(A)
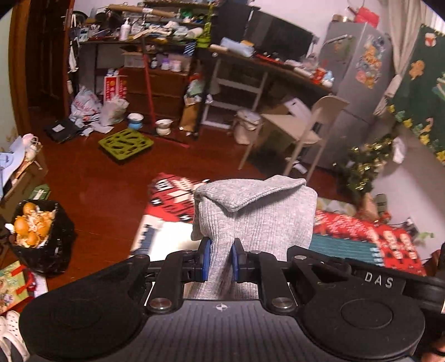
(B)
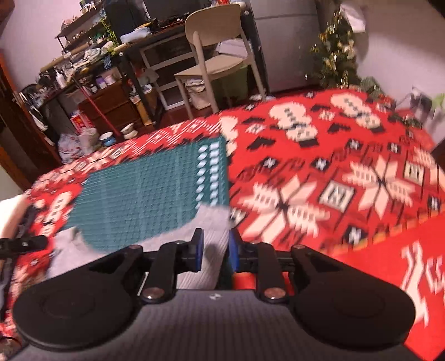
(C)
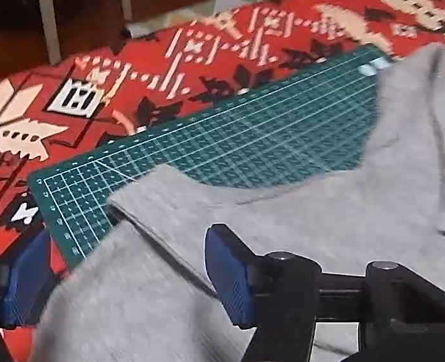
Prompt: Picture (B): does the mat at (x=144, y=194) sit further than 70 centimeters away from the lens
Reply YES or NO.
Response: NO

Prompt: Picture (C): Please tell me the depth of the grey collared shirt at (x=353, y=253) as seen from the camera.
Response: About 24 centimeters

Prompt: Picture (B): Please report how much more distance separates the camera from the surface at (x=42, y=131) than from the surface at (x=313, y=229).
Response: About 128 centimeters

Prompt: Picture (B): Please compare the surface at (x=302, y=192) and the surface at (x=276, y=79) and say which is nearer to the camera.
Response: The surface at (x=302, y=192)

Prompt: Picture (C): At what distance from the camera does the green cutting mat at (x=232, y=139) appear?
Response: About 30 centimeters

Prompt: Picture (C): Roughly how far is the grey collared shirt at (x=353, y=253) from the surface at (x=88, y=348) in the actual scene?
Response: About 13 centimeters

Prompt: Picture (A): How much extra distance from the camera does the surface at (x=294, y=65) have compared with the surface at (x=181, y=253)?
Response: About 133 centimeters

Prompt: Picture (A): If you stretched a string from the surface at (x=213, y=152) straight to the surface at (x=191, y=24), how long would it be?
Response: About 108 centimeters

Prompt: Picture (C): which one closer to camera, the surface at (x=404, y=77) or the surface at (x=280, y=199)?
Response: The surface at (x=280, y=199)

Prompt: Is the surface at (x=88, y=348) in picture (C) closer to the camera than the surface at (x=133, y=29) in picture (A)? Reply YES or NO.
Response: YES

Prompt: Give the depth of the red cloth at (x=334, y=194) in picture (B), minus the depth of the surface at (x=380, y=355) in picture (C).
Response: 13 centimeters

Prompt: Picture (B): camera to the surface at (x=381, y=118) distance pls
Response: About 25 centimeters

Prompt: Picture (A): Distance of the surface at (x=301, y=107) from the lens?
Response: About 144 centimeters

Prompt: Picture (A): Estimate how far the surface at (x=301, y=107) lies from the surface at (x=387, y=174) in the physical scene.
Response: About 92 centimeters

